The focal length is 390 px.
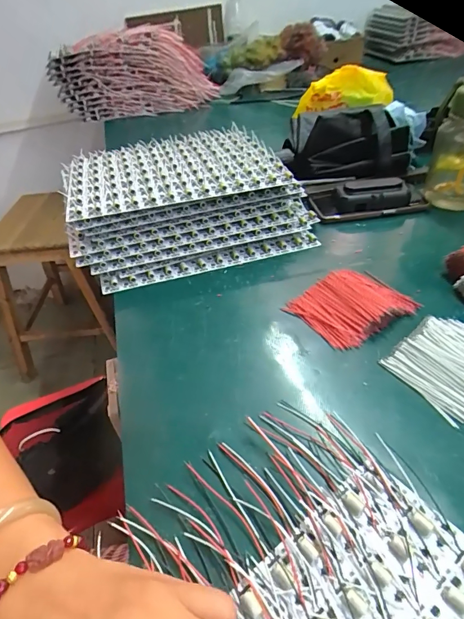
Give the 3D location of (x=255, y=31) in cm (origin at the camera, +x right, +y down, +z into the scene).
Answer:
(6.5, -78.3, 111.9)

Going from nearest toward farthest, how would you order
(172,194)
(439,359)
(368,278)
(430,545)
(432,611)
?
(432,611) → (430,545) → (439,359) → (368,278) → (172,194)

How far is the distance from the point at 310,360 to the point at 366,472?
0.117m

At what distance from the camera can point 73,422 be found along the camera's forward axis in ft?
2.163

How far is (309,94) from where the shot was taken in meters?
0.816

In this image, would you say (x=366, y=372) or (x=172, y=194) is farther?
(x=172, y=194)

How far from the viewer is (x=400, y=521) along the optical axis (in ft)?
0.840

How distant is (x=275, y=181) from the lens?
0.504m

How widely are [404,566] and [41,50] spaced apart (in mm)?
1237

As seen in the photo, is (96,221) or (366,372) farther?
(96,221)

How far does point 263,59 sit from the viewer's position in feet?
3.333

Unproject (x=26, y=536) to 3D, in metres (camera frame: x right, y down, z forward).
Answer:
(-0.115, 0.127, 0.212)

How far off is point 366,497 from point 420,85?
1.281m

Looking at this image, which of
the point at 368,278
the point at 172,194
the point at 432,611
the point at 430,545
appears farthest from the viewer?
the point at 172,194

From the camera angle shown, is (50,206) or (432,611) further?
(50,206)

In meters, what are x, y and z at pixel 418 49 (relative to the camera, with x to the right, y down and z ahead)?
(0.478, -0.667, 1.033)

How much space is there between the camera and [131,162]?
0.586m

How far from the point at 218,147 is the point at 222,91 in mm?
607

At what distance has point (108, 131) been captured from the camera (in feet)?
3.451

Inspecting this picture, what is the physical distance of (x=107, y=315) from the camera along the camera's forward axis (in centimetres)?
114.7

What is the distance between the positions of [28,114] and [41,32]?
242 mm

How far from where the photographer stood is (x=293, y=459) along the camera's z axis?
0.955 feet

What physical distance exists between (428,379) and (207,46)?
112.4 centimetres
